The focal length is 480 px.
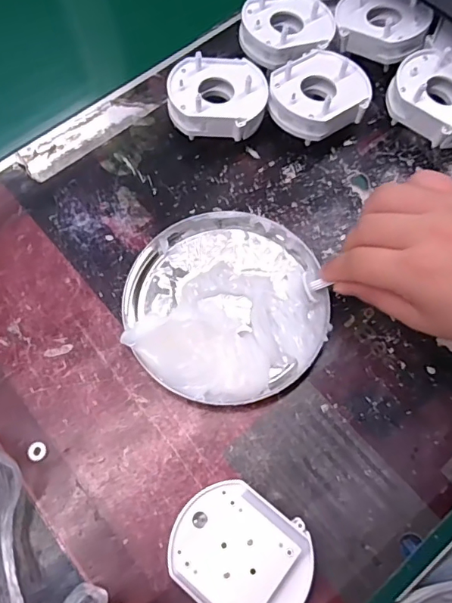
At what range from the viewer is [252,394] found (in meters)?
0.28

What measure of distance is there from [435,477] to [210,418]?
133mm

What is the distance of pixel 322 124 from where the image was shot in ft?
1.08

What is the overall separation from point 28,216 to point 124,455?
0.605ft

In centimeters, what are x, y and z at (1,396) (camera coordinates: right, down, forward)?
(-14.0, 5.9, 29.2)

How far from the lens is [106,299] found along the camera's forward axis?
0.32 m

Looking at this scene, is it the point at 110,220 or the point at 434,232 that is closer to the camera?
the point at 434,232

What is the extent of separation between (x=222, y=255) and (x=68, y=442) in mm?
155

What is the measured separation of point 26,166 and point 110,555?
276mm

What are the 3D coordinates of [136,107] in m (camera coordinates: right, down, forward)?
(-0.071, -0.154, 0.380)

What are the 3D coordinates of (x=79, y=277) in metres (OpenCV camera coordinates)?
(-0.100, -0.016, 0.324)

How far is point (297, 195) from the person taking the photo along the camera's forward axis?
1.141ft

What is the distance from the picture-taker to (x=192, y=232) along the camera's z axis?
33.5 centimetres

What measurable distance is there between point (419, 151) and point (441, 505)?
0.798 ft

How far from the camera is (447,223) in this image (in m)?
0.24

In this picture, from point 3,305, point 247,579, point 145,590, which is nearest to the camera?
point 247,579

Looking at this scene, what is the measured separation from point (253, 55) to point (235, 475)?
303 mm

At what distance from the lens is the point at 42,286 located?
1.057 feet

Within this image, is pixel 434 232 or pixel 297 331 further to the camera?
pixel 297 331

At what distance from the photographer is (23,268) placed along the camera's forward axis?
12.89 inches

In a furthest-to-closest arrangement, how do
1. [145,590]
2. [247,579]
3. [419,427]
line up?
[419,427] → [145,590] → [247,579]

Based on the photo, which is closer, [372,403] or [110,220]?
[372,403]

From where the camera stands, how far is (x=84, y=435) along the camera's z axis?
0.936ft
